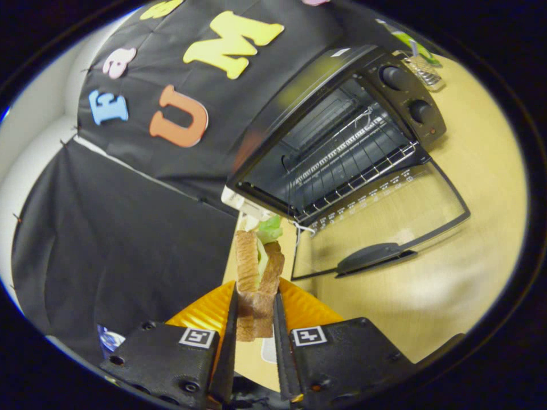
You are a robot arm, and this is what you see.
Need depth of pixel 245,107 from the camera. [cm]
approximately 60.3 cm
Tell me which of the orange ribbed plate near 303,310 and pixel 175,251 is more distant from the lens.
pixel 175,251
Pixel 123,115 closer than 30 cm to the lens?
no
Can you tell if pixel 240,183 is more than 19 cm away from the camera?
yes
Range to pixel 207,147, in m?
approximately 0.753 m
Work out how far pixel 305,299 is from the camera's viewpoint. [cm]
approximately 10.5 cm
